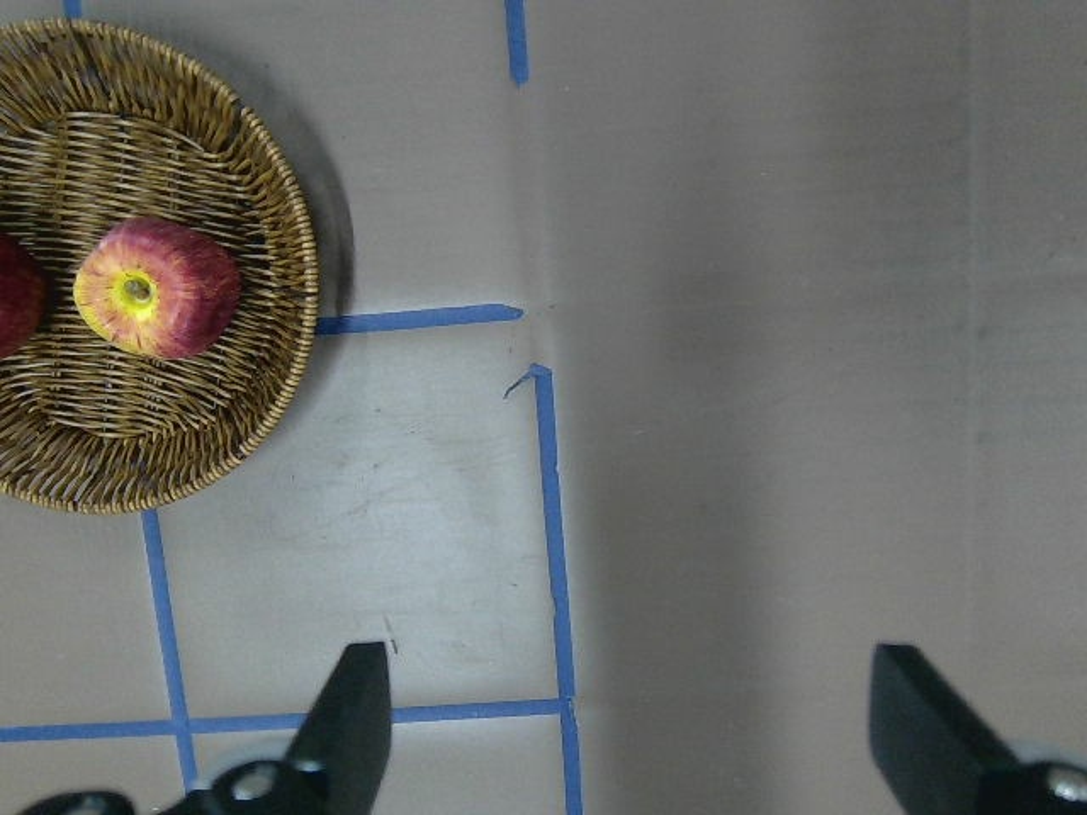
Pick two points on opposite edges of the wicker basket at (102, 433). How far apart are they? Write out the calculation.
Real span ≈ 23.4 cm
Edges: (160, 43), (160, 505)
Span in the image = 505 - 43 = 462 px
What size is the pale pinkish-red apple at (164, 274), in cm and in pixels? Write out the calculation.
Real span ≈ 6.6 cm
Edges: (127, 350), (188, 228)
Span in the image = √((188 - 127)² + (350 - 228)²) = 136 px
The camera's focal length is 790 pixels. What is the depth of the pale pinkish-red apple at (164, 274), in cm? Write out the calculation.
Depth = focal length · real span / span in the image = 790 · 6.6 / 136 = 38.3 cm
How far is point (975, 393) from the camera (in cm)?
44.2
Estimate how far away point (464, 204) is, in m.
0.432
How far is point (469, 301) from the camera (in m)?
0.441
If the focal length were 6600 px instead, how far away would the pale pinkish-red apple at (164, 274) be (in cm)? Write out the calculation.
Depth = focal length · real span / span in the image = 6600 · 6.6 / 136 = 320.3 cm
